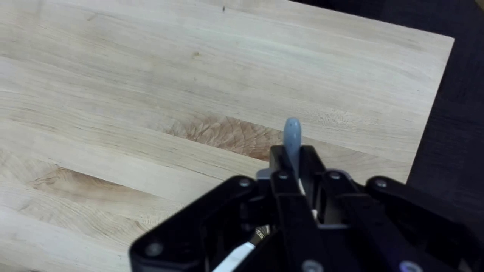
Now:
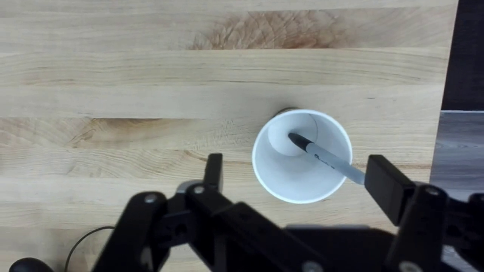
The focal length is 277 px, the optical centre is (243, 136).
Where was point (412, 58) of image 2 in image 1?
hidden
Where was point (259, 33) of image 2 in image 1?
[232, 137]
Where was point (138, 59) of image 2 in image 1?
[118, 128]
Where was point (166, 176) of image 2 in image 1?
[112, 241]
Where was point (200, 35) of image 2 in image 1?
[179, 123]
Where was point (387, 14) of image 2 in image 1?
[348, 154]
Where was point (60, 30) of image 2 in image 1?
[57, 83]
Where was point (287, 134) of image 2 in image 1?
hidden
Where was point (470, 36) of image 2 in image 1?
[461, 151]
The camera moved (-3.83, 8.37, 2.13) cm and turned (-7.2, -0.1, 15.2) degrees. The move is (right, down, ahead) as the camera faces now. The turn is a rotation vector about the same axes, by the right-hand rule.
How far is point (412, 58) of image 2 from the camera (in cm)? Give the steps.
Match in image 1: hidden, so can't triangulate
Depth by eye ≈ 32.2 cm
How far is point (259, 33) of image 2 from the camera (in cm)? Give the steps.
Match in image 1: (232, 137)
Lens distortion: small
Corrected for the turn = (232, 137) rotated by (7.2, 0.1, -15.2) degrees = (228, 105)
Parallax in y = 105 - 33 = 72 px
Pixels from centre = 105 - 136 = -31 px
Depth = (focal length × move down - pixels from centre × move ahead) / parallax = (277 × 8.37 - (-31) × 2.13) / 72 = (2318.49 - (-66.03)) / 72 = 2384.52 / 72 = 33.1 cm
